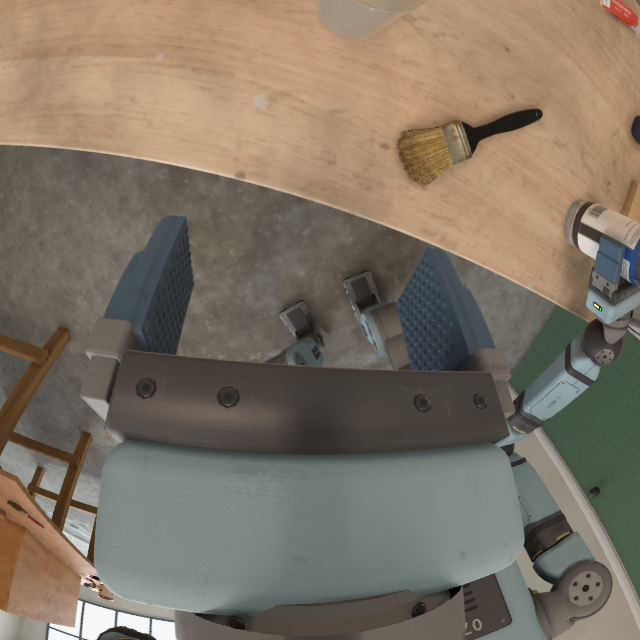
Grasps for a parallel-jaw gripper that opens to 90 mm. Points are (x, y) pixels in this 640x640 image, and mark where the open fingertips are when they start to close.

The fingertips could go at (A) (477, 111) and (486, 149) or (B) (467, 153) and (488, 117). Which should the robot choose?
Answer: A

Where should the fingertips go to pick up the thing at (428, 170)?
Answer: [[474, 115], [482, 151]]

